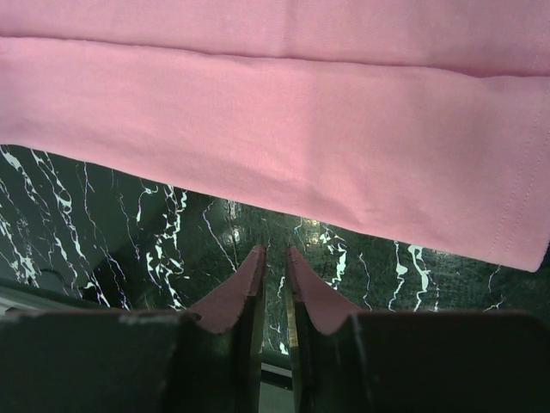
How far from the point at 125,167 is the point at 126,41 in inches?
3.84

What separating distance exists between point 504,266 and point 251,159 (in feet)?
0.55

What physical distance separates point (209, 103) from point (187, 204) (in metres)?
0.09

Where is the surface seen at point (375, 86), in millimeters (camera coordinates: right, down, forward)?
(53, -67, 181)

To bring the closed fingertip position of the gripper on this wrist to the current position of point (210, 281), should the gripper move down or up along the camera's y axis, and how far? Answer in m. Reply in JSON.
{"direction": "down", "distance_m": 0.045}

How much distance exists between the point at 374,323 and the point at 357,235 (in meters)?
0.19

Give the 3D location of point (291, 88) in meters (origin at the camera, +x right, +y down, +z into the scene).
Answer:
(0.008, -0.072, 0.199)

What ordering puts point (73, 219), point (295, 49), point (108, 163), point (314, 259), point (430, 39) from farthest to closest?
point (73, 219) > point (108, 163) > point (314, 259) > point (295, 49) > point (430, 39)

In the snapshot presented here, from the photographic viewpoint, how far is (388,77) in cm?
17.6

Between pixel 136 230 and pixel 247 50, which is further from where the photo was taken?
pixel 136 230

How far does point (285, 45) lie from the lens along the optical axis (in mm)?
193

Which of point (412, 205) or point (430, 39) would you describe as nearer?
point (430, 39)

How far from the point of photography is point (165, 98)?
9.44 inches

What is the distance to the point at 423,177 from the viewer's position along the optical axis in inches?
7.44

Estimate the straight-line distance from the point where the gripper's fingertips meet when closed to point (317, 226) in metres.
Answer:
0.09

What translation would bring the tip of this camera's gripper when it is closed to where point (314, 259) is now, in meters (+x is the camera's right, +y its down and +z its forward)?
(0.028, 0.016, 0.095)

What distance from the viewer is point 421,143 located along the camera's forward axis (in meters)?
0.18

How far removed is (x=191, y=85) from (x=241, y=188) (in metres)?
0.08

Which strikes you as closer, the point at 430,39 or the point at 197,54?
the point at 430,39

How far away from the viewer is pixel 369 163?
7.81 inches

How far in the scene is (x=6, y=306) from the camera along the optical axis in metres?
0.50

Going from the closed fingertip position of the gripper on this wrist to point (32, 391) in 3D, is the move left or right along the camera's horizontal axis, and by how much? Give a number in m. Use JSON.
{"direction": "left", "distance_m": 0.020}

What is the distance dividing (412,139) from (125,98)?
209 mm

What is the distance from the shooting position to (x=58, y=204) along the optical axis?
1.165 ft

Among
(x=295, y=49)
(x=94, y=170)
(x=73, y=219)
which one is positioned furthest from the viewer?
(x=73, y=219)

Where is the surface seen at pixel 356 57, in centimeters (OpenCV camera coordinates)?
(4.2, -8.3, 18.1)

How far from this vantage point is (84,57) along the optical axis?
25.6cm
